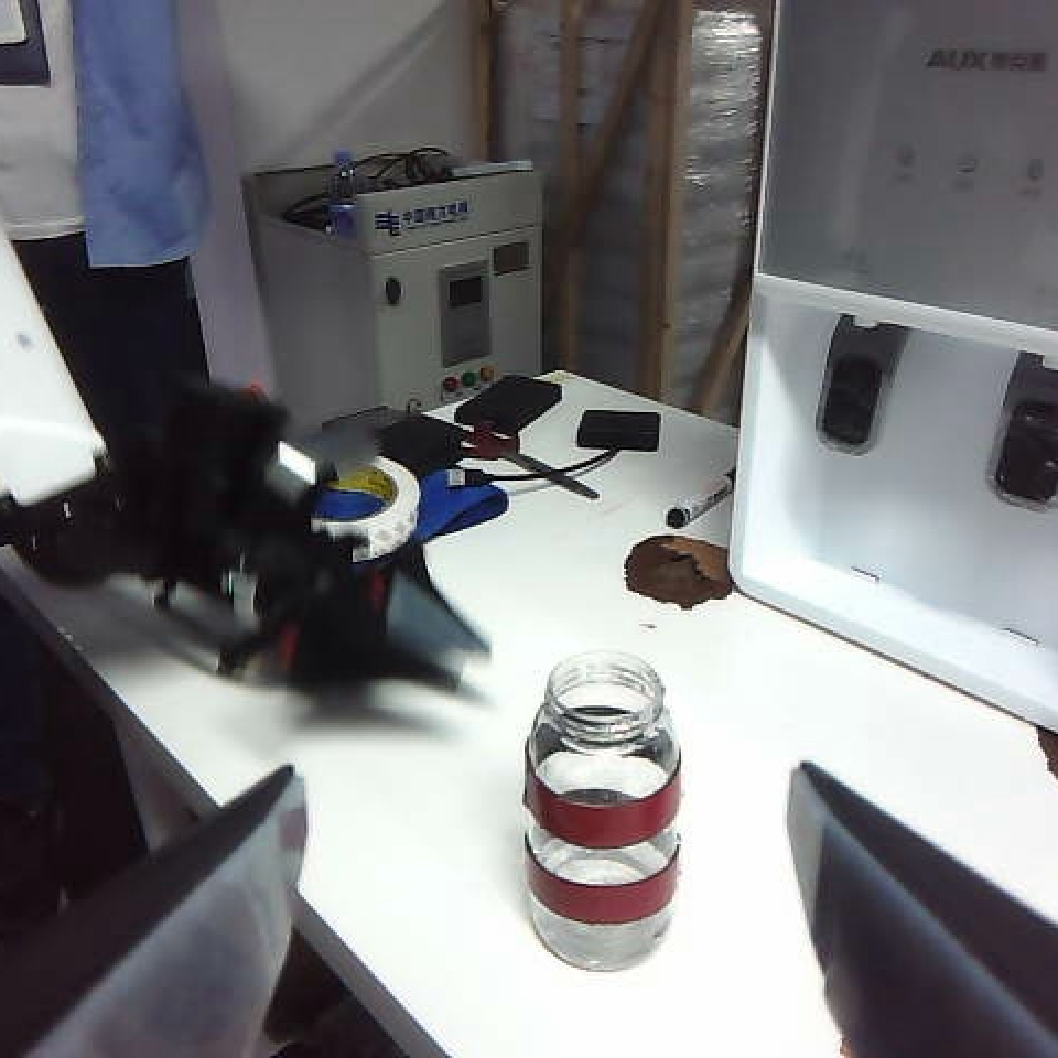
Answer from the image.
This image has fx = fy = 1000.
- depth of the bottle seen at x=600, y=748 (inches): 15.2
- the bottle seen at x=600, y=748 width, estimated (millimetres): 59
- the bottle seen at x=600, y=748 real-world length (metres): 0.134
